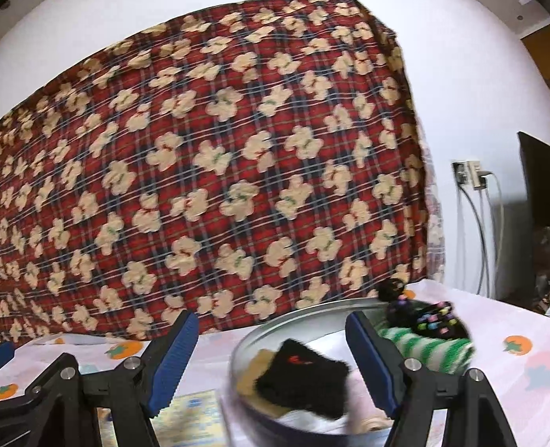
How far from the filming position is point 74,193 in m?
0.392

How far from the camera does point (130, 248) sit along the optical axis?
1.372 ft

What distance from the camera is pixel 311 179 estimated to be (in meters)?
0.475

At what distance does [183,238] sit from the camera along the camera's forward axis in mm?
433

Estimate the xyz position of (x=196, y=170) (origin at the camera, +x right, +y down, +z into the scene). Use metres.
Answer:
(-0.148, -0.103, 0.443)

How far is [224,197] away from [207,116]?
175mm

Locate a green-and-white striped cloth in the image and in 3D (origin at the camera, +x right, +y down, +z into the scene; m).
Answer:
(430,347), at (0.142, 0.107, 0.164)

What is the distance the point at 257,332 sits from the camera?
300mm

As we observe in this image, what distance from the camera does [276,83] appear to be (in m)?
0.470

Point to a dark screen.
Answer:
(545,215)

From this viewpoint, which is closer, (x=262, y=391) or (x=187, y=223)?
(x=262, y=391)

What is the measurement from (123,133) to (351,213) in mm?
516

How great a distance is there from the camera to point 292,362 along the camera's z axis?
208 mm

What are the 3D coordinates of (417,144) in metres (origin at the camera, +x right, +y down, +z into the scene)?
(0.335, -0.197, 0.483)

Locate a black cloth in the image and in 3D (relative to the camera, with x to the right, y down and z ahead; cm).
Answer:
(304, 377), at (2.7, 13.7, 18.6)

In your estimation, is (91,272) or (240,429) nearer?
(240,429)

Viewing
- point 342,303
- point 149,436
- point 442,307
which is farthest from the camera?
point 342,303

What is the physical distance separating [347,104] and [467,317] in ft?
1.612

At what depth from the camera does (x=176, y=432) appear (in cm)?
12.2

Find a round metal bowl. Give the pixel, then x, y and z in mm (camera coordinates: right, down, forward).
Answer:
(253, 345), at (-28, 155, 282)

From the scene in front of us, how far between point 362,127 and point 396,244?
0.930 feet
